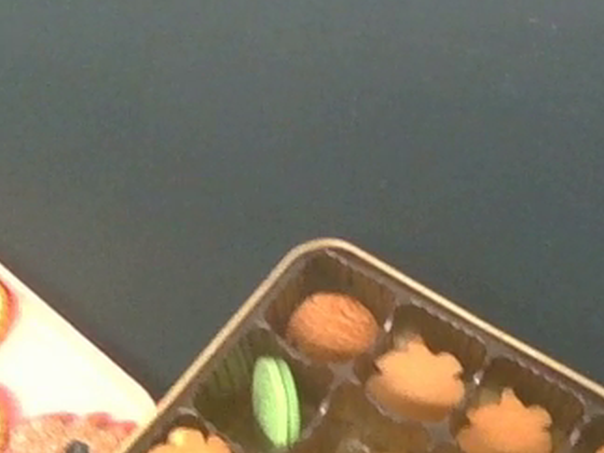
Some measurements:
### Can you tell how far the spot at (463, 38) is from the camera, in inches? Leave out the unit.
19.3

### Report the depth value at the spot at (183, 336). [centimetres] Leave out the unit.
38.3

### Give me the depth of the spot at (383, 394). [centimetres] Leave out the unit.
32.5

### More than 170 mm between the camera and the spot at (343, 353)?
yes

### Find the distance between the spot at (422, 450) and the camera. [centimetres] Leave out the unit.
31.1

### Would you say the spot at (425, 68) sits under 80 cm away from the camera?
yes

